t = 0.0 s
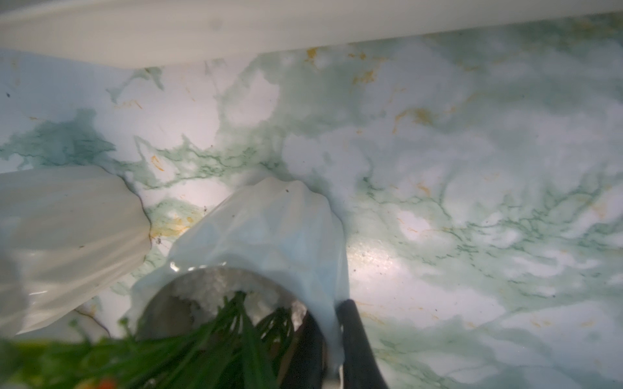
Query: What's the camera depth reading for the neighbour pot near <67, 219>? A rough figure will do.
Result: 128 millimeters
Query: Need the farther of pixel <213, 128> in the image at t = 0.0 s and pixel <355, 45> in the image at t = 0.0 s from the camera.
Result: Pixel <213, 128> in the image at t = 0.0 s
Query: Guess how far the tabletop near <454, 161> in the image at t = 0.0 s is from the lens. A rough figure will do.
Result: 134 millimeters
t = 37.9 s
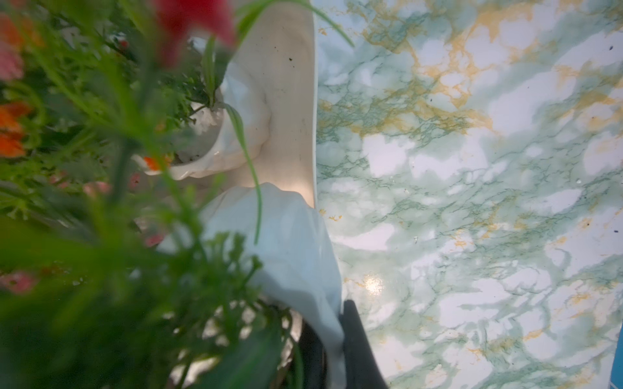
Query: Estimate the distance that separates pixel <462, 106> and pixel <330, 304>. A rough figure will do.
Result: 233 millimeters
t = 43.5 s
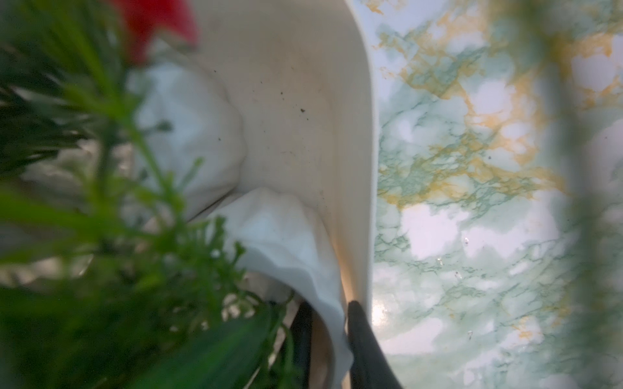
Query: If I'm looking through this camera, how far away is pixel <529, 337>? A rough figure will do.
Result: 192 millimeters
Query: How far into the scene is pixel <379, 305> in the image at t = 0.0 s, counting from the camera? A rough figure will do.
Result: 165 millimeters
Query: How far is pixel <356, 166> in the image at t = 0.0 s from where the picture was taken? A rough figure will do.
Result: 142 millimeters
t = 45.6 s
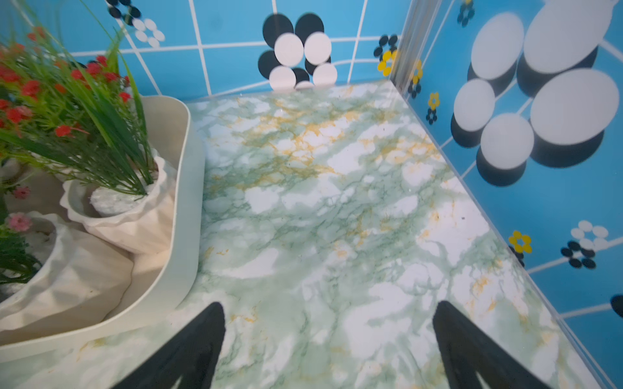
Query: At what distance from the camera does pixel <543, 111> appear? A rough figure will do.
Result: 282 millimeters
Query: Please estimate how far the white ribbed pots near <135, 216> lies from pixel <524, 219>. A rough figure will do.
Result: 490 millimeters
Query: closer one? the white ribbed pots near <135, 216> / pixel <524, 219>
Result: The white ribbed pots near <135, 216>
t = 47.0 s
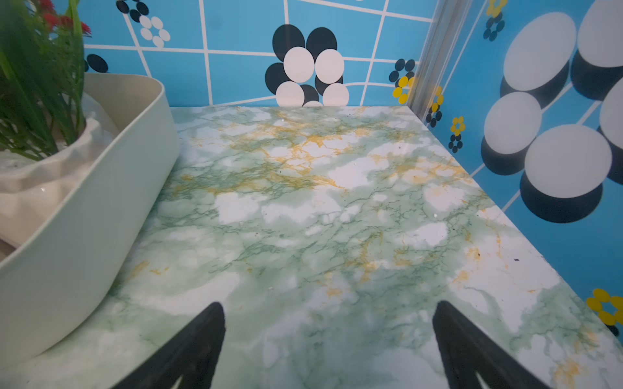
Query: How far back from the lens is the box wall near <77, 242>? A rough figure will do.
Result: 128 millimeters
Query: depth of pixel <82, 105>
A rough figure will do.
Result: 166 millimeters
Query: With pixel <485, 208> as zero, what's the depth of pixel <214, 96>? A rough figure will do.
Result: 132 millimeters
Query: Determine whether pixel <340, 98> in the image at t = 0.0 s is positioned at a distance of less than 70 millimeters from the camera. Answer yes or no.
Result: No
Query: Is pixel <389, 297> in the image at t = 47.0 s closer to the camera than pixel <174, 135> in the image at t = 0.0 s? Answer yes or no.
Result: No
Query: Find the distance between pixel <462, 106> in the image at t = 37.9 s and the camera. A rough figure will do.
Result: 224 millimeters
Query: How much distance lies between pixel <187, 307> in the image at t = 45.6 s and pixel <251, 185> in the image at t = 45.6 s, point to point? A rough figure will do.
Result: 156 millimeters
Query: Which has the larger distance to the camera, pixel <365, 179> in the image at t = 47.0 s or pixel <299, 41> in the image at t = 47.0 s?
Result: Pixel <299, 41> in the image at t = 47.0 s
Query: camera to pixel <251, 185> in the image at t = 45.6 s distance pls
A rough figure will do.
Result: 319 millimeters
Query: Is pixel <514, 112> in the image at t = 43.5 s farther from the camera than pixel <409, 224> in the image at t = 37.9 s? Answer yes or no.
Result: No
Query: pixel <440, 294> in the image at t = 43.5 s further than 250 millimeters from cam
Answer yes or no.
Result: No
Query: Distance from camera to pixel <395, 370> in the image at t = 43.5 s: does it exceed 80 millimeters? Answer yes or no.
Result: Yes
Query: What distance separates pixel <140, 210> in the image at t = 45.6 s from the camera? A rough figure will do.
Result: 198 millimeters
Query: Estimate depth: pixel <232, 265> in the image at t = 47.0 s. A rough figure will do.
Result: 188 millimeters
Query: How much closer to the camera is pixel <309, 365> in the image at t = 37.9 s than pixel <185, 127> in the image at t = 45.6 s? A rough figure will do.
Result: 252 millimeters
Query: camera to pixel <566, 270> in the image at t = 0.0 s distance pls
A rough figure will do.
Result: 141 millimeters
